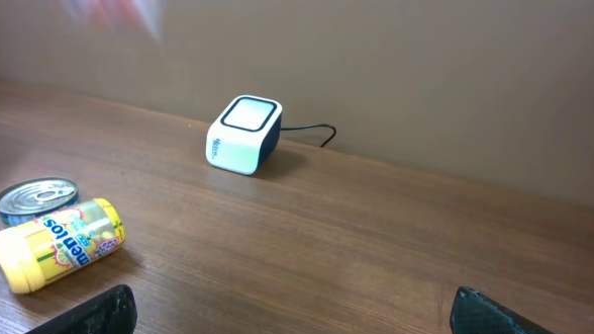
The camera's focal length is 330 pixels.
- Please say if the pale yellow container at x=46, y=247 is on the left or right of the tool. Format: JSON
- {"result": "left"}
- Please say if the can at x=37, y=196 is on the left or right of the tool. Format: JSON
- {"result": "left"}
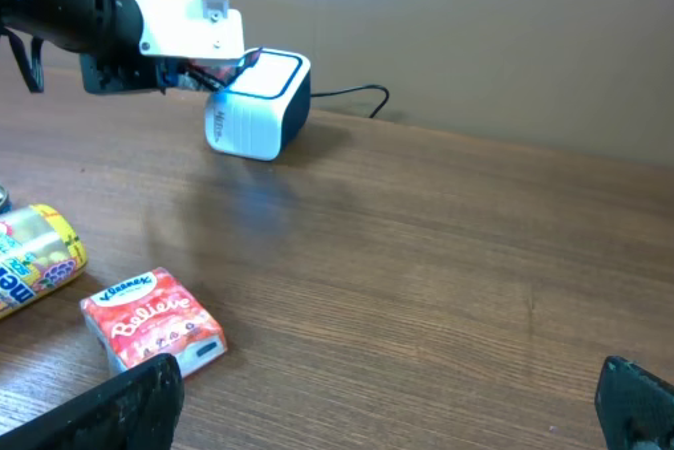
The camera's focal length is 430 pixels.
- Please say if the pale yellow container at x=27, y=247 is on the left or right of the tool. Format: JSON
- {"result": "left"}
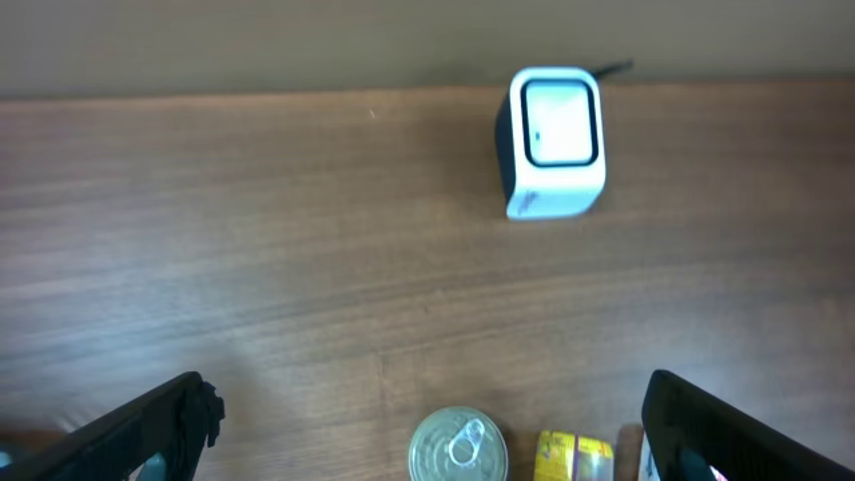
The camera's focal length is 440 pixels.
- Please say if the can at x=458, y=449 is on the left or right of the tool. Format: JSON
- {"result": "right"}
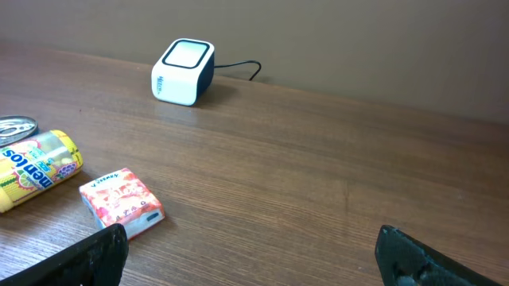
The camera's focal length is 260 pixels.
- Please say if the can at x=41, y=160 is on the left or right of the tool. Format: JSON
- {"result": "left"}
